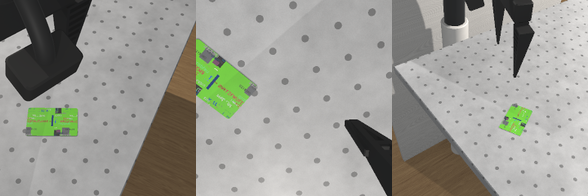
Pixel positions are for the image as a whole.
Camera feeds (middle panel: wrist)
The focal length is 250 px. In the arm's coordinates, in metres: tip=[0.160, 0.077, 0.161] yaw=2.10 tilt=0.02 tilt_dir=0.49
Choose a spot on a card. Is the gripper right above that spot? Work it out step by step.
Card: pixel (212, 79)
Spot straight below the gripper: (257, 59)
Offset right in the image: about -0.051 m
Offset up in the image: about -0.022 m
Image right, in the arm's axes = (cos(yaw), sin(yaw)) = (cos(2.10), sin(2.10)) = (-0.505, 0.863)
Image up, in the arm's axes = (-sin(yaw), cos(yaw)) = (-0.863, -0.505)
Move = offset right * image right + offset up * image up = -0.051 * (-0.505, 0.863) + (-0.022) * (-0.863, -0.505) = (0.045, -0.033) m
New position = tip + move = (0.160, 0.077) + (0.045, -0.033) = (0.205, 0.044) m
Length of the move = sqrt(0.045^2 + (-0.033)^2) = 0.056 m
Lined up (within 0.02 m)? 0.056 >= 0.02, so no
